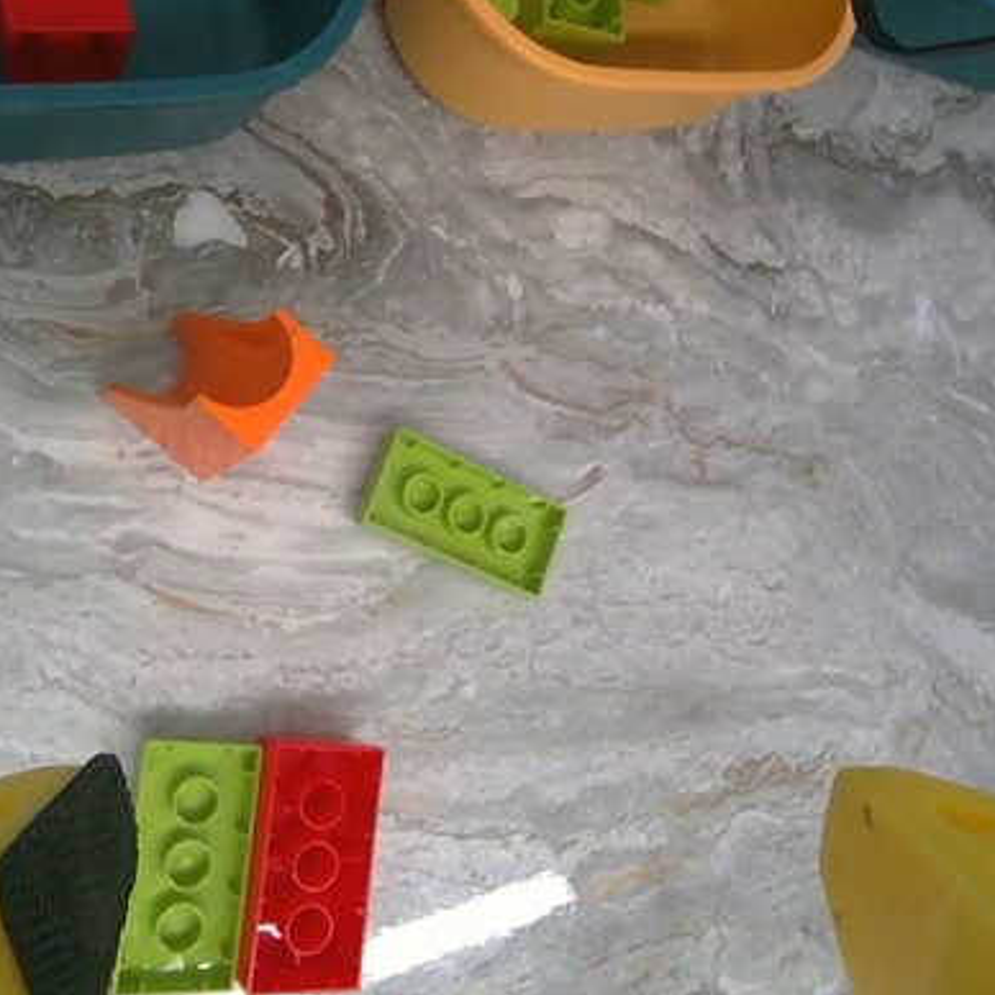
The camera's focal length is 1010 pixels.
Prompt: gripper close to the red brick at (311,862): should it move right or left to line up?
Response: left

Prompt: Does the red brick at (311,862) appear to the left or to the right of the green brick at (465,511) in the frame?
Response: left

Prompt: To reach the green brick at (465,511) in this image, which way should the red brick at (311,862) go vertically?
Response: up

